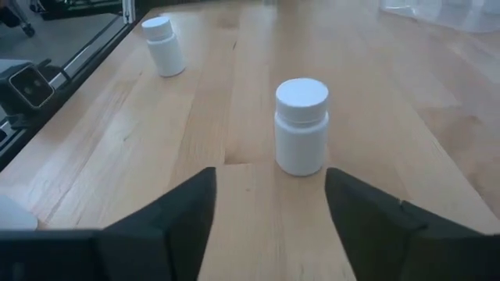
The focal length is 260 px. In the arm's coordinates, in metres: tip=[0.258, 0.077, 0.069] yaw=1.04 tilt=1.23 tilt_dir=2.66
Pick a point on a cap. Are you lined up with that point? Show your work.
Cap: at (301, 92)
Going straight down, the gripper lands at: (284, 267)
Gap right in the picture ≈ 0.024 m
Gap up in the picture ≈ 0.087 m
Picture right, in the arm's axes = (cos(yaw), sin(yaw)) = (cos(1.04), sin(1.04)) = (0.506, 0.862)
Picture up, in the arm's axes = (-sin(yaw), cos(yaw)) = (-0.862, 0.506)
Move = gap right × picture right + gap up × picture up = 0.024 × (0.506, 0.862) + 0.087 × (-0.862, 0.506) = (-0.063, 0.065) m
Goal = tip + move = (0.258, 0.077) + (-0.063, 0.065) = (0.195, 0.142) m
Length of the move = √((-0.063)² + 0.065²) = 0.091 m
Lined up (within 0.02 m)? 0.091 ≥ 0.02, so no
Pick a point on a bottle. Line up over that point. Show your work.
Bottle: at (301, 115)
Going straight down, the gripper lands at: (284, 267)
Gap right in the picture ≈ 0.022 m
Gap up in the picture ≈ 0.072 m
Picture right, in the arm's axes = (cos(yaw), sin(yaw)) = (cos(1.04), sin(1.04)) = (0.506, 0.862)
Picture up, in the arm's axes = (-sin(yaw), cos(yaw)) = (-0.862, 0.506)
Move = gap right × picture right + gap up × picture up = 0.022 × (0.506, 0.862) + 0.072 × (-0.862, 0.506) = (-0.051, 0.055) m
Goal = tip + move = (0.258, 0.077) + (-0.051, 0.055) = (0.207, 0.132) m
Length of the move = √((-0.051)² + 0.055²) = 0.075 m
Lined up before moving (within 0.02 m)? 0.075 ≥ 0.02, so no
